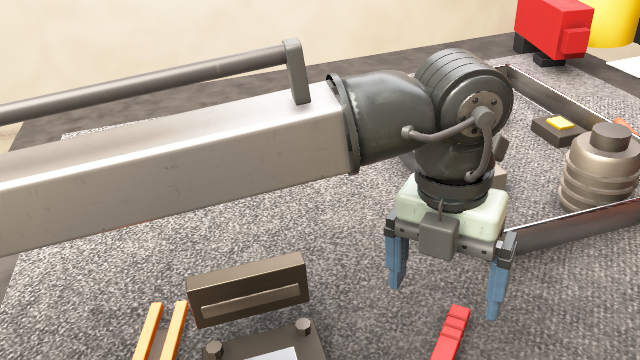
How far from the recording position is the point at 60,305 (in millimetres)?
658

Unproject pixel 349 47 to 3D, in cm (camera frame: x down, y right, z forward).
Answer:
(-86.1, 19.2, 326.9)

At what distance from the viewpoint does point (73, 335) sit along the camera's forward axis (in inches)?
24.14

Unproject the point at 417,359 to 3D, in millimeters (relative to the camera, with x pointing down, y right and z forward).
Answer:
(196, 106, 550)

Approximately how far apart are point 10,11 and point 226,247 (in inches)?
103.81

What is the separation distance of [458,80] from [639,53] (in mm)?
2837

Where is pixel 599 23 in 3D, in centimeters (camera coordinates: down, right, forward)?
(-40.3, 71.9, 129.5)

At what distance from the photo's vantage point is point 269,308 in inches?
22.53

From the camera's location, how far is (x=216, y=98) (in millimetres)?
1223

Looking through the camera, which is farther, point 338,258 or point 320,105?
point 338,258

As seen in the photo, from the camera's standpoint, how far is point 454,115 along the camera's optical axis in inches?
15.19

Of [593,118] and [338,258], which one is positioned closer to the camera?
[338,258]

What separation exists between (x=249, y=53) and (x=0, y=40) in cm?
296.9

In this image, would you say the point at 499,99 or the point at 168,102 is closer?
the point at 499,99

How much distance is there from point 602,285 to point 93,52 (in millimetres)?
2917

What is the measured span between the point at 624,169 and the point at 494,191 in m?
0.318

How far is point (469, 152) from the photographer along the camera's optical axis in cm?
41.3

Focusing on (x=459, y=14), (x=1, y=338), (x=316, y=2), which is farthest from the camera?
(x=459, y=14)

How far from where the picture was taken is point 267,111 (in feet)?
1.245

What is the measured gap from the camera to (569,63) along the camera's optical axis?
1250 millimetres

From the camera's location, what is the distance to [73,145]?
380 millimetres

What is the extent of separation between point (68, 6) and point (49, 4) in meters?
0.092

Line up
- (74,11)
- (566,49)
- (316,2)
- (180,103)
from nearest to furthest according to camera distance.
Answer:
(566,49) → (180,103) → (74,11) → (316,2)
